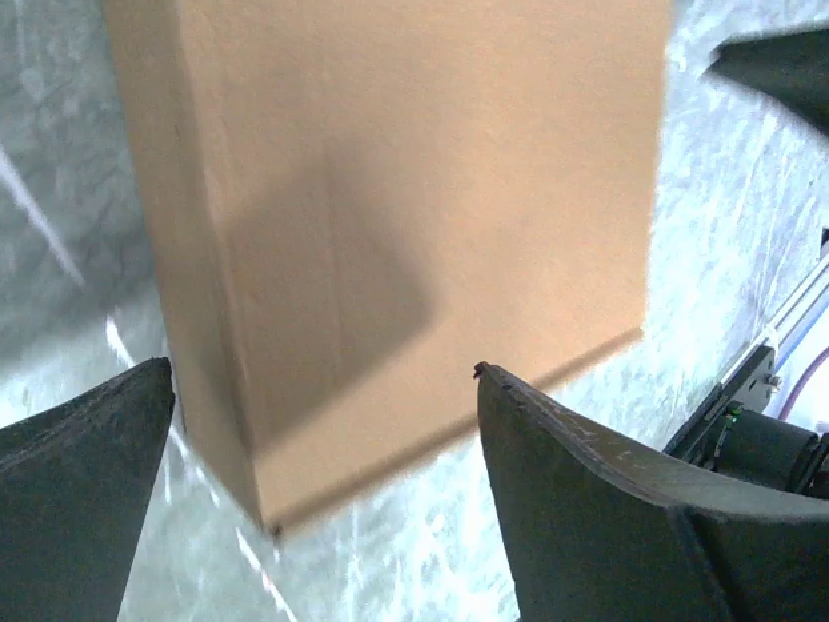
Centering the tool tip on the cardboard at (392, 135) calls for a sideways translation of 1.7 centimetres to the right.
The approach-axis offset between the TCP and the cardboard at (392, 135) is 4.0 centimetres.
